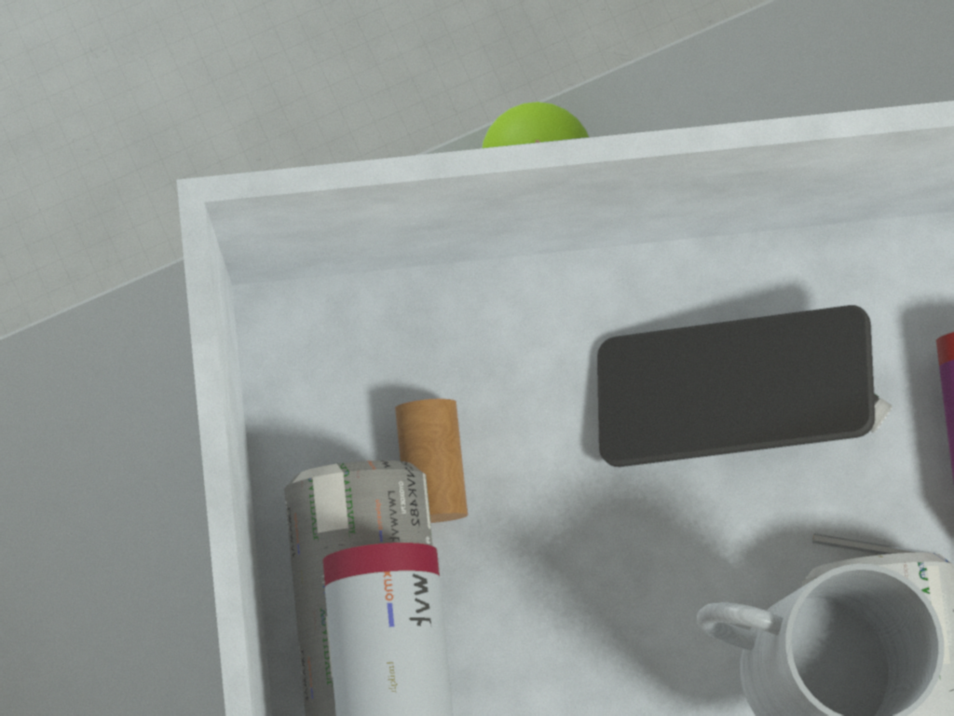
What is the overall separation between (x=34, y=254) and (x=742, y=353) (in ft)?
3.104

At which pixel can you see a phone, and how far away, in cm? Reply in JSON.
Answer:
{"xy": [736, 386], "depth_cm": 225.0}

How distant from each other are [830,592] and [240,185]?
375 millimetres

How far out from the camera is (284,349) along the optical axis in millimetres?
2294

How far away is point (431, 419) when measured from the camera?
7.390 feet

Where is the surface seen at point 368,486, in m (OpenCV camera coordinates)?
(-0.058, 0.068, 2.189)

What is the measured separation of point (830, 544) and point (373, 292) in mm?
289

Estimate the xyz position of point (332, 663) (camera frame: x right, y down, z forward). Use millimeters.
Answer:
(-75, 158, 2134)

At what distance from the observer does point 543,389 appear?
2289 mm

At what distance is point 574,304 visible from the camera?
2.298m

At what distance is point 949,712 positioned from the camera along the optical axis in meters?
2.183

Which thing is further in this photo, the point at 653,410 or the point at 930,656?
the point at 653,410

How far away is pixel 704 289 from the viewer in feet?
7.541

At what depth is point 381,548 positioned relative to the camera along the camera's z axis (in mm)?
2122

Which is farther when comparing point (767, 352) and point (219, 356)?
point (767, 352)

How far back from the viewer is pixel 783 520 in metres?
2.275

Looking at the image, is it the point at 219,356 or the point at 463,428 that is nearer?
the point at 219,356
